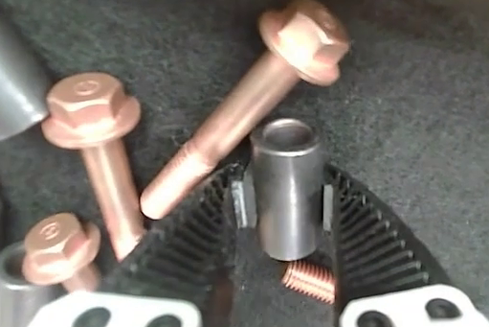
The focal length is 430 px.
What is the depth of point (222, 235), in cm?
9.9
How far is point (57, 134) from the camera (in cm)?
11.7
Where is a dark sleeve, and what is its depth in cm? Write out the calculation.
Position in the image: (286, 190)
Edge pixels: (288, 119), (288, 260)
Span in the image = 260 − 119 = 141 px
Physical span ≈ 4.0 cm
Depth = focal length × physical span ÷ span in the image = 430 × 4.0 ÷ 141 = 12.2 cm
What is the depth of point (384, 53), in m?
0.12
